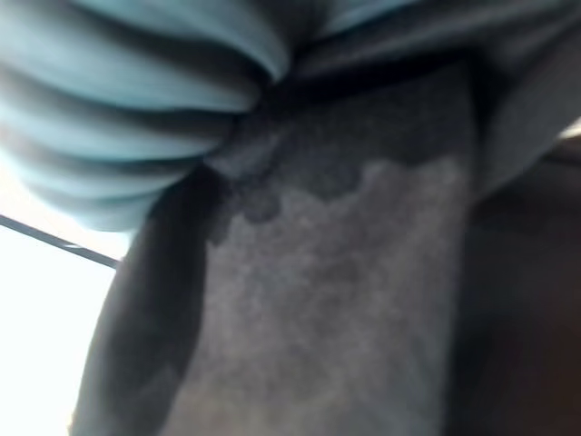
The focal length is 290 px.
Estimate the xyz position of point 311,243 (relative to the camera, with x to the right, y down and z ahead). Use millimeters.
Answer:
(8, 2, 63)

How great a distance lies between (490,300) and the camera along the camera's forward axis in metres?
0.090

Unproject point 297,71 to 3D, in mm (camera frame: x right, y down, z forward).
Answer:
(5, -35, 60)

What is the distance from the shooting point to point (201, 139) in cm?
6.2

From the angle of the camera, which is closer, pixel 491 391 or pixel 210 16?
pixel 210 16

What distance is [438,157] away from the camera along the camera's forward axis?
2.46 inches

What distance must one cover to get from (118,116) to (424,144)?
0.065 metres

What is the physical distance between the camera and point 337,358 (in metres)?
0.055

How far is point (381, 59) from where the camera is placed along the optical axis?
59 millimetres

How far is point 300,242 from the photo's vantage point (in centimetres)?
6.4

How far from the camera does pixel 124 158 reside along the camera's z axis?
0.062m

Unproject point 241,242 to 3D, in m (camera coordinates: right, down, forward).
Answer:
(-0.008, 0.002, 0.066)

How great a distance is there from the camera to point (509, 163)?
0.263ft

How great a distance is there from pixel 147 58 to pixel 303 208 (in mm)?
41

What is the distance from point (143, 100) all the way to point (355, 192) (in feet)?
0.155

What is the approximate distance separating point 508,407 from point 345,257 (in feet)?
0.320

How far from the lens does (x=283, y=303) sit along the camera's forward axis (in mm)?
60

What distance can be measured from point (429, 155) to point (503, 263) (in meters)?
0.084

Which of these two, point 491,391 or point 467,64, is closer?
point 467,64

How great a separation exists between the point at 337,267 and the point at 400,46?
1.86 inches

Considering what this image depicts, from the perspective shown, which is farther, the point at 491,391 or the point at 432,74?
the point at 491,391
